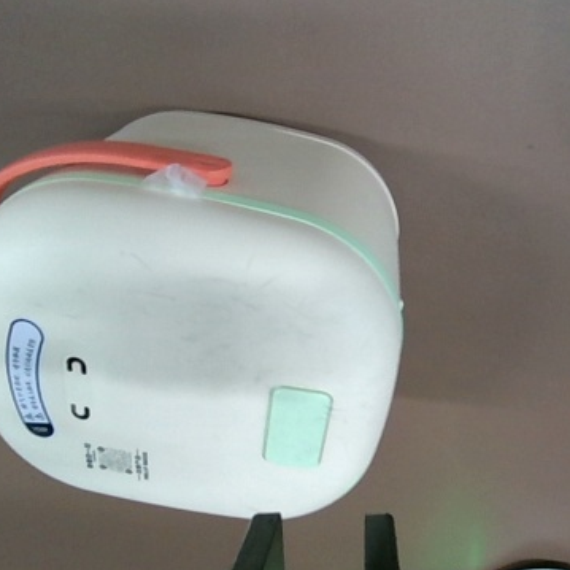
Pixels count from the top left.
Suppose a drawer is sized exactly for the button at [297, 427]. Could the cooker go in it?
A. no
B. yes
A
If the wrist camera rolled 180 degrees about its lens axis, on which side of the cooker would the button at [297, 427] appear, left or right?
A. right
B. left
B
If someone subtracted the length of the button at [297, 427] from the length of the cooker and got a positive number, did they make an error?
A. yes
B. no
B
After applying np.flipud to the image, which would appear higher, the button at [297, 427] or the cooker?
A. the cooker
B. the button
B
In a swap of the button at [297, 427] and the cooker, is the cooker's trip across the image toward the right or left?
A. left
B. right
B
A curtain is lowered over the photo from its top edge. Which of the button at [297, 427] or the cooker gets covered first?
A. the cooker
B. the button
A
